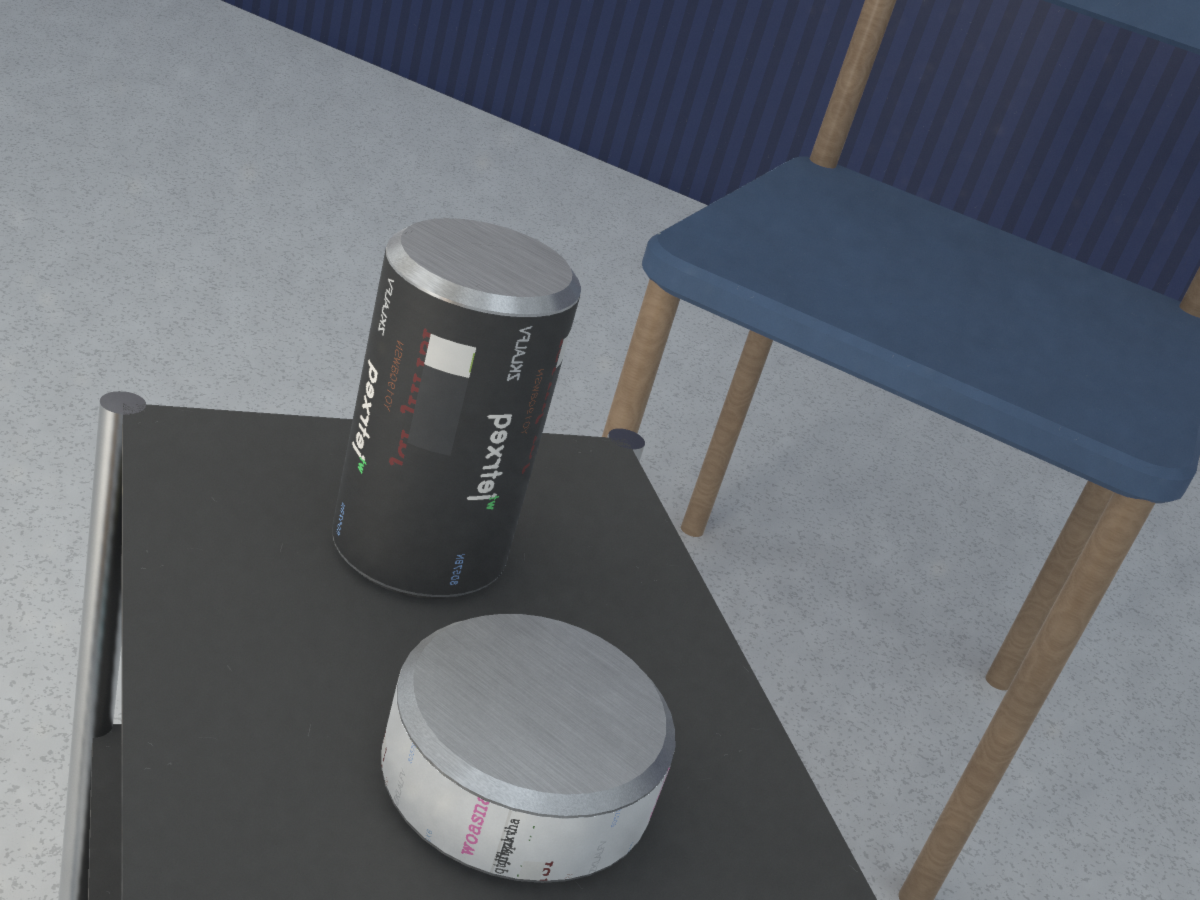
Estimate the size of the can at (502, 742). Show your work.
Actual span: about 8.1 cm
Endpoints: (390, 714), (663, 782)
Apparent span = sqrt((663 - 390)^2 + (782 - 714)^2) = 281 px
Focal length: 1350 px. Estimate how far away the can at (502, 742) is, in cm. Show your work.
Distance = focal length * actual span / apparent span = 1350 * 8.1 / 281 = 38.9 cm
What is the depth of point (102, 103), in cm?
224.1
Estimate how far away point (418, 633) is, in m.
0.465
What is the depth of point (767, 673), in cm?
138.7
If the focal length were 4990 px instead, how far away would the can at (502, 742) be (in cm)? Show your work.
Distance = focal length * actual span / apparent span = 4990 * 8.1 / 281 = 143.8 cm
